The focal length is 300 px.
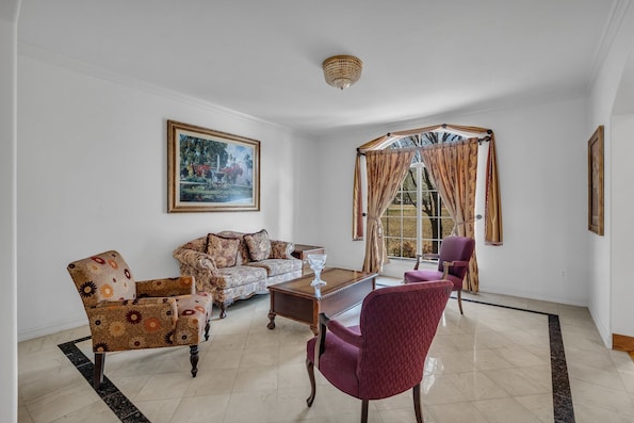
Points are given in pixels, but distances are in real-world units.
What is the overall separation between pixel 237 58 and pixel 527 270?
4.51m

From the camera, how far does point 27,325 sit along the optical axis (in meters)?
2.94

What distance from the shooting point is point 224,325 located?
130 inches

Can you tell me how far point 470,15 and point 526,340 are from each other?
9.49 ft

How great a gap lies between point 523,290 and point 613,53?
2.95 meters

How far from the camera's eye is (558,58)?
9.55ft

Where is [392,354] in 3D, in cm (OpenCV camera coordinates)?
(38, 72, 151)

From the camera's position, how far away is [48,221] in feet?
9.99

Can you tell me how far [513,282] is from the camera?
4.23 metres

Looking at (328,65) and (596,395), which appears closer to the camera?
(596,395)

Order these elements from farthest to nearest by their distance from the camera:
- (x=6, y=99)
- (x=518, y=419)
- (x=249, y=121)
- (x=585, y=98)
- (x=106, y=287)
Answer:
1. (x=249, y=121)
2. (x=585, y=98)
3. (x=106, y=287)
4. (x=518, y=419)
5. (x=6, y=99)

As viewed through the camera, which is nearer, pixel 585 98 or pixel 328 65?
pixel 328 65

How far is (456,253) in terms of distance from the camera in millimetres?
3880

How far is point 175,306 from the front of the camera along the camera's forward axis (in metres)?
2.28

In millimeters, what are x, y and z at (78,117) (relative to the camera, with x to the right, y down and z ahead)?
(-2454, -964, 3219)

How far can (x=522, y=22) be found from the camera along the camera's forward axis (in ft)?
7.68

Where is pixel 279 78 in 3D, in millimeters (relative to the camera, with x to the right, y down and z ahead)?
(-415, -1496, 3447)

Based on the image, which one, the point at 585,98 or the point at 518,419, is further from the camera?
the point at 585,98

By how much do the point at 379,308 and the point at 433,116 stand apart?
4245 millimetres

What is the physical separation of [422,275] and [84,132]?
4.08 metres

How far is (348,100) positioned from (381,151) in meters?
1.53

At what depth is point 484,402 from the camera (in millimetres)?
1947

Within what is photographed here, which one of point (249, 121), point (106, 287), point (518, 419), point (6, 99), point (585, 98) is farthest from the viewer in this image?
point (249, 121)
